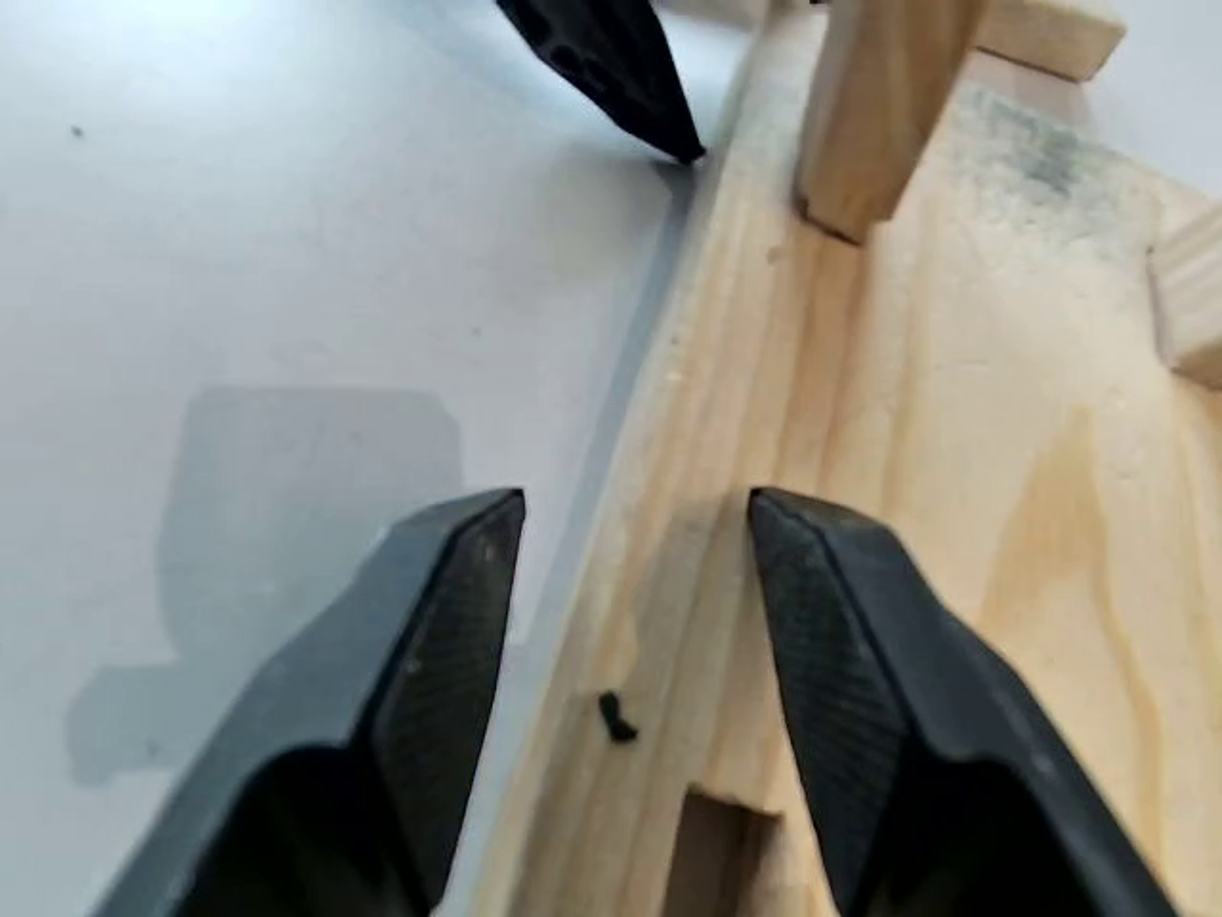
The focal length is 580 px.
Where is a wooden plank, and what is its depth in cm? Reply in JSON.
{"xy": [892, 56], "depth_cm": 9.6}
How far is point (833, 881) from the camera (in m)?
0.07
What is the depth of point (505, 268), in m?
0.13
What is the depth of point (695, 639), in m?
0.09
